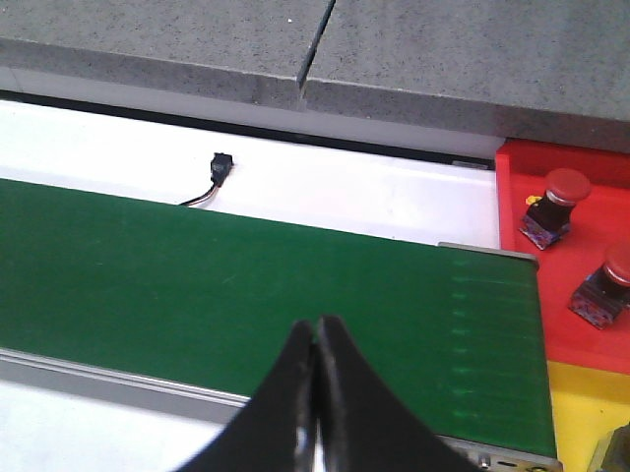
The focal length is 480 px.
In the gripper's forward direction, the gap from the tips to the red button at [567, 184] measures 0.318 m.
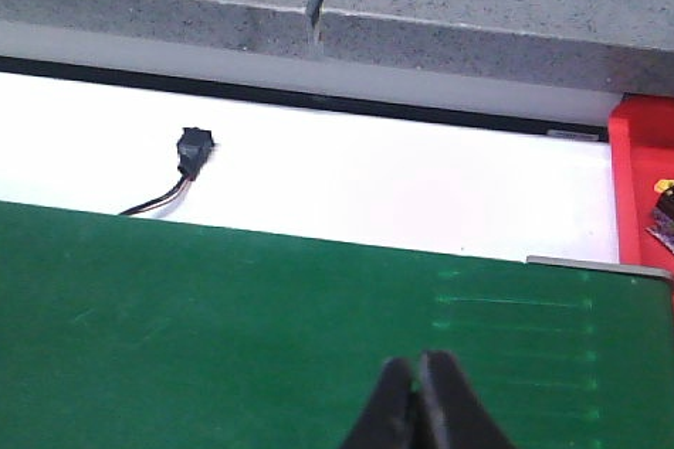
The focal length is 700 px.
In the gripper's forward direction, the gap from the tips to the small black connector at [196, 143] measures 0.383 m.
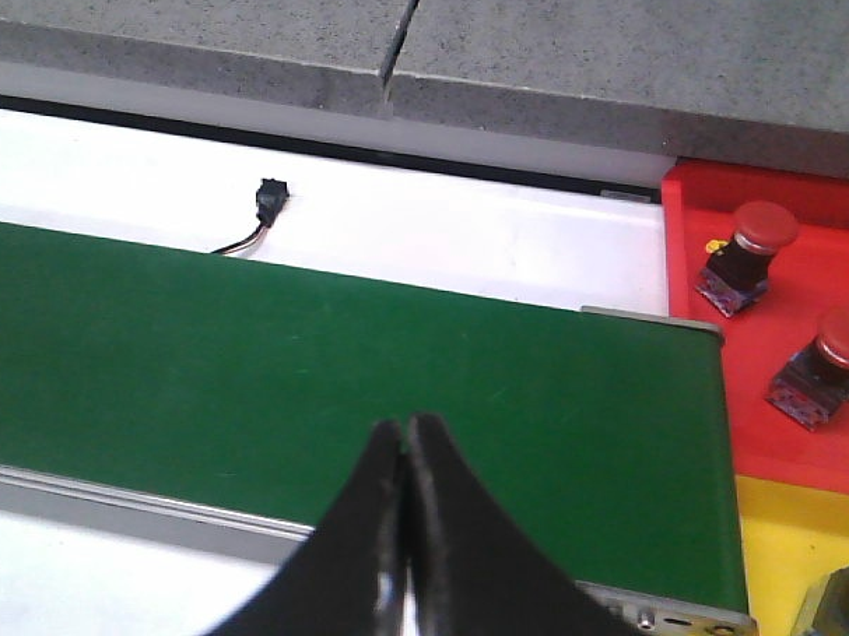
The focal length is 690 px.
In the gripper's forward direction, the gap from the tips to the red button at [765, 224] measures 0.317 m.
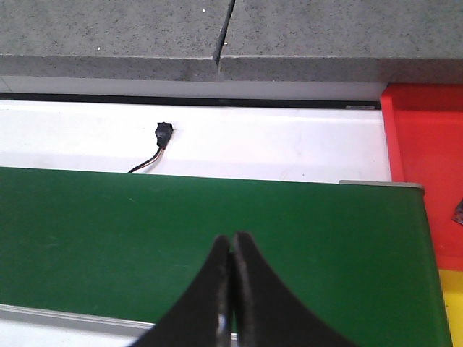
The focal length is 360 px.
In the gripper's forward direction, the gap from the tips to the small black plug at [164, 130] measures 0.393 m.
